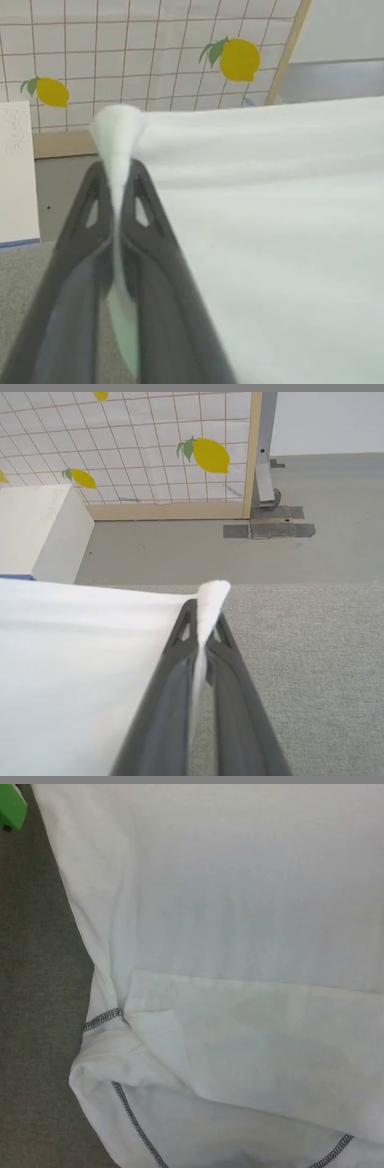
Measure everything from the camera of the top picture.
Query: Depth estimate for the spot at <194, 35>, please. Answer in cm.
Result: The spot at <194, 35> sits 70.1 centimeters from the camera.
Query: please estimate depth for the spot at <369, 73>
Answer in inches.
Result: The z-distance from the camera to the spot at <369, 73> is 48.1 inches.
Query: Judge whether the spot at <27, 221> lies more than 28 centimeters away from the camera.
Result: Yep.
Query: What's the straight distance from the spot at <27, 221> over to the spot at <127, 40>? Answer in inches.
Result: Measured in 3D, the distance from the spot at <27, 221> to the spot at <127, 40> is 13.3 inches.
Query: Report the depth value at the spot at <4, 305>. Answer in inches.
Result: In this image, the depth of the spot at <4, 305> is roughly 8.7 inches.
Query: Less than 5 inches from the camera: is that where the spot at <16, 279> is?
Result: Nope.
